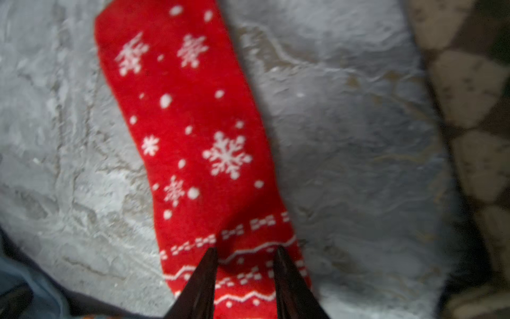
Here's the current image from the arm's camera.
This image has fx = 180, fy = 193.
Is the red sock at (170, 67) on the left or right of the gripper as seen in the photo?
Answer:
Compared with the jaws, the red sock at (170, 67) is off to the left.
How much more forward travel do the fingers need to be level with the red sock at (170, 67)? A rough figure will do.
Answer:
The fingertips would draw even with the red sock at (170, 67) after a forward move of 0.05 meters.
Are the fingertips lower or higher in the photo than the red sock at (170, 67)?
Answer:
The fingertips are lower in the photo.
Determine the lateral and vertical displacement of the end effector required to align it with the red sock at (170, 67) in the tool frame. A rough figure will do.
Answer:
To center the red sock at (170, 67) on the tool axis, the gripper moves 0.04 meters to the left and 0.09 meters up.
